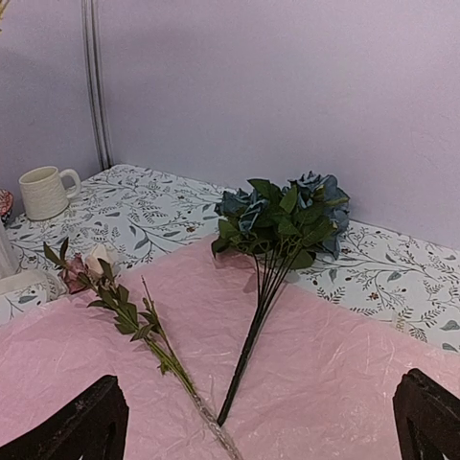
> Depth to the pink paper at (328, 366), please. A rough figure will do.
approximately 13 inches
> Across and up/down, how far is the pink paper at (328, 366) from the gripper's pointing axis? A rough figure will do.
right: 3 inches, then down: 7 inches
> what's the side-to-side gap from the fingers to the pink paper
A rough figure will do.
right: 3 inches
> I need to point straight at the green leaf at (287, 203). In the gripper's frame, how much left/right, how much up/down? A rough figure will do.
right: 2 inches, then down: 3 inches
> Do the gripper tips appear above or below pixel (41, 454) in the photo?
above
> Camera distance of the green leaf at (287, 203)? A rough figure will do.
approximately 18 inches
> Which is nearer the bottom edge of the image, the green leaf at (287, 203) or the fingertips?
the fingertips
